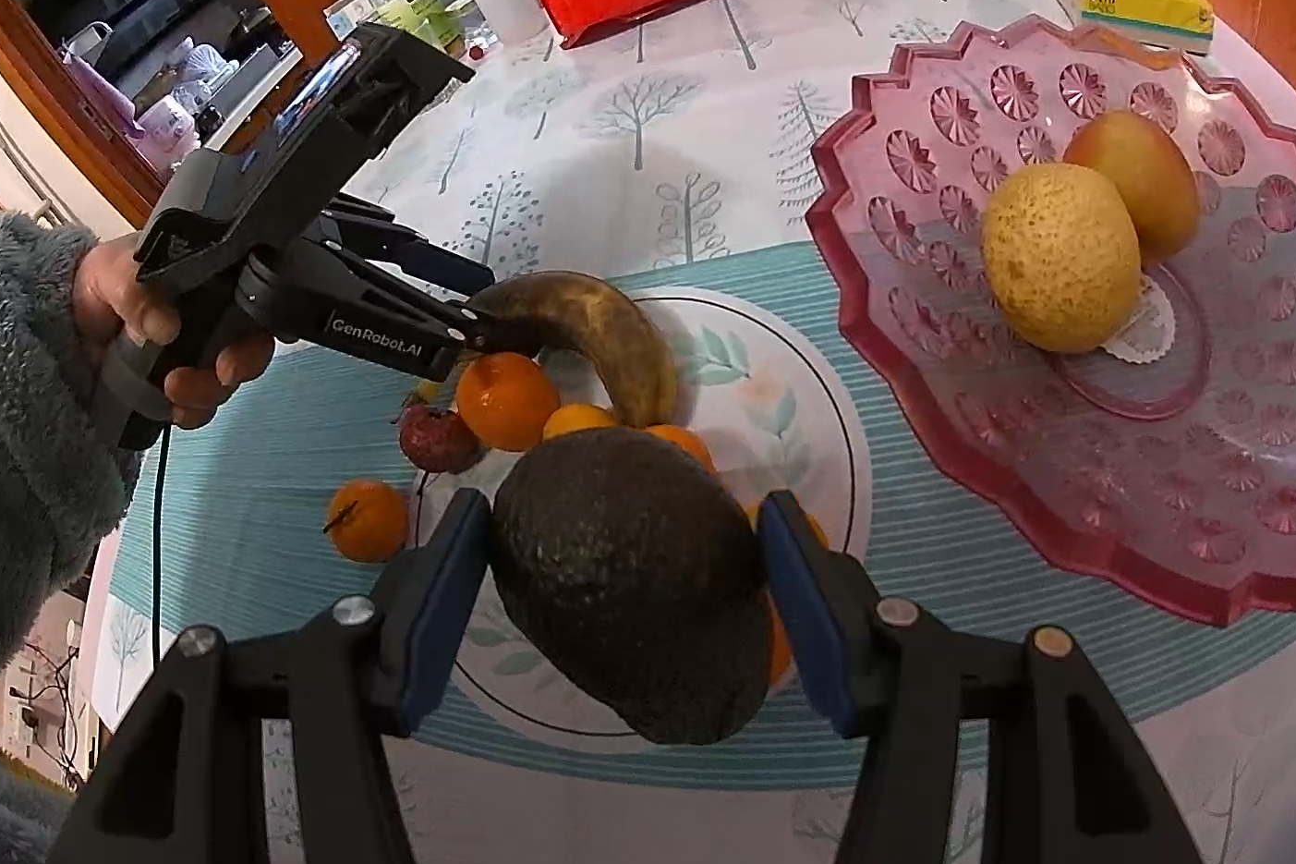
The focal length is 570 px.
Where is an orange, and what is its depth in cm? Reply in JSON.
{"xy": [506, 397], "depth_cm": 22.5}
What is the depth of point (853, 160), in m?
0.186
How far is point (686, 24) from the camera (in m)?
0.446
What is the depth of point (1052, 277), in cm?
13.6
